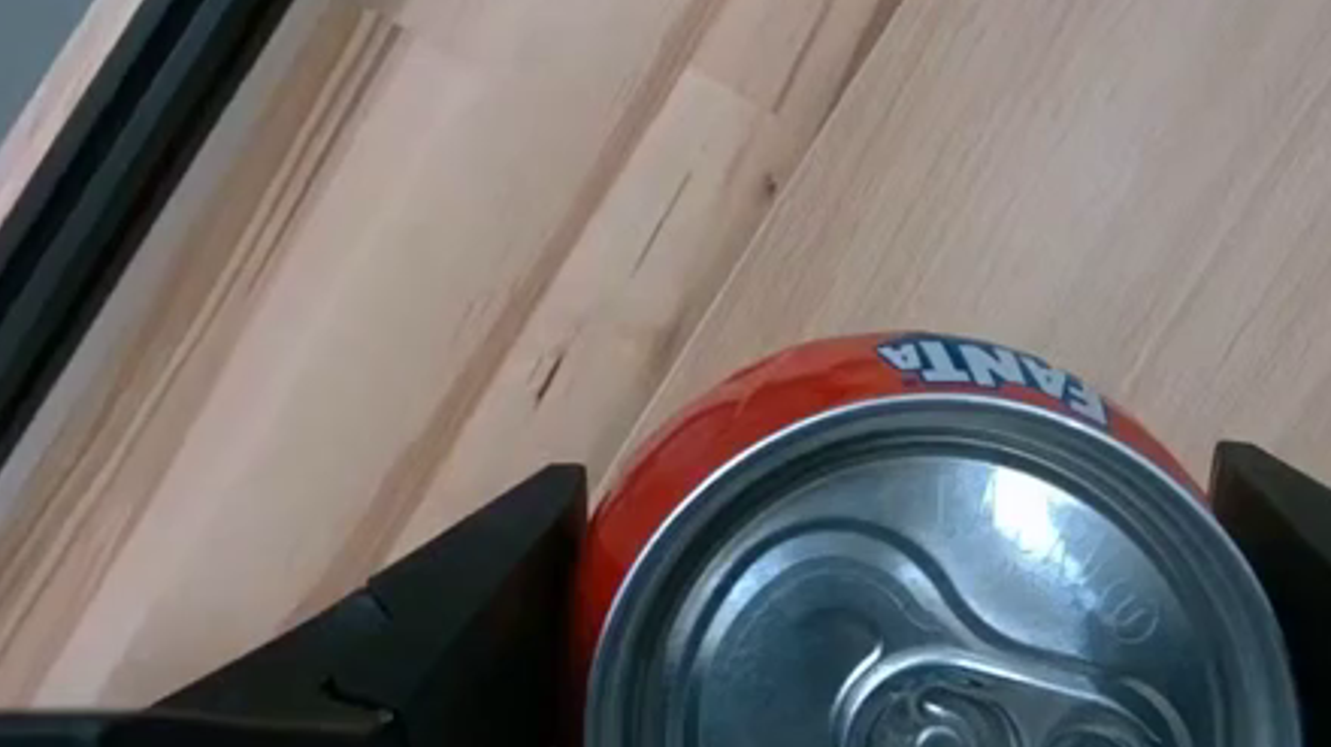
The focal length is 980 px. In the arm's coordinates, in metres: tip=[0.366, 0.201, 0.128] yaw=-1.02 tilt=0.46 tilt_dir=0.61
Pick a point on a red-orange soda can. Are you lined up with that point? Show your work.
Red-orange soda can: pixel (930, 636)
Spot straight below the gripper: (828, 511)
Gap right in the image: about 0.004 m
Gap up in the image: about -0.006 m
Image right, in the arm's axes = (cos(yaw), sin(yaw)) = (cos(-1.02), sin(-1.02)) = (0.523, -0.852)
Image up, in the arm's axes = (-sin(yaw), cos(yaw)) = (0.852, 0.523)
Move = gap right * image right + gap up * image up = 0.004 * (0.523, -0.852) + (-0.006) * (0.852, 0.523) = (-0.003, -0.007) m
Goal = tip + move = (0.366, 0.201) + (-0.003, -0.007) = (0.363, 0.194) m
Length of the move = sqrt((-0.003)^2 + (-0.007)^2) = 0.008 m
Lined up (within 0.02 m)? 0.008 < 0.02, so yes
